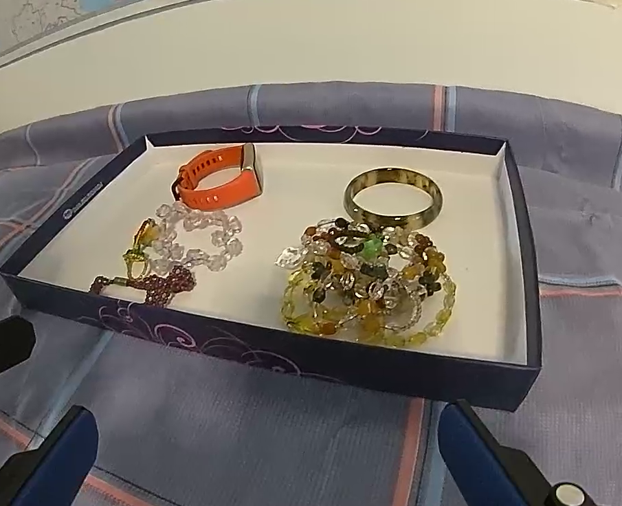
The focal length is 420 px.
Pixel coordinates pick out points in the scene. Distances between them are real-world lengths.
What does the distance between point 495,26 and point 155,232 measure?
307 millimetres

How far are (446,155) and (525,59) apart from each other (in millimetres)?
129

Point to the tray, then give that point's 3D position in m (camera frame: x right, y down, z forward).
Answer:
[527, 256], at (0.103, 0.000, 0.182)

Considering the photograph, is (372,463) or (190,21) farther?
(190,21)

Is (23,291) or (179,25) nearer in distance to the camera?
(23,291)

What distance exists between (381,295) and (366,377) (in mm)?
40

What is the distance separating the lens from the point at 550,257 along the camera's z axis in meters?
0.216

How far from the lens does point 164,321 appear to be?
180mm

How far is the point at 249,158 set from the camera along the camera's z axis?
11.16 inches

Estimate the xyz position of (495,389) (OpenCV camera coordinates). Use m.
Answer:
(0.071, 0.050, 0.143)

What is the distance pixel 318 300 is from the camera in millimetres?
194

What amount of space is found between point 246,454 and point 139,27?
0.406 meters

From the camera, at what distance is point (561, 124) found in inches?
11.54

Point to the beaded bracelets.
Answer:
(367,284)

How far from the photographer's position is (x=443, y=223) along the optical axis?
9.63 inches

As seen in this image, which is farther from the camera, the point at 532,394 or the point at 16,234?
the point at 16,234

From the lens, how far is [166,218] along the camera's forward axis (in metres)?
0.272

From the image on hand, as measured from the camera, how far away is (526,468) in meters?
0.073

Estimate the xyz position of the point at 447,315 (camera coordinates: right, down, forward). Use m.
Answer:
(0.064, 0.028, 0.188)
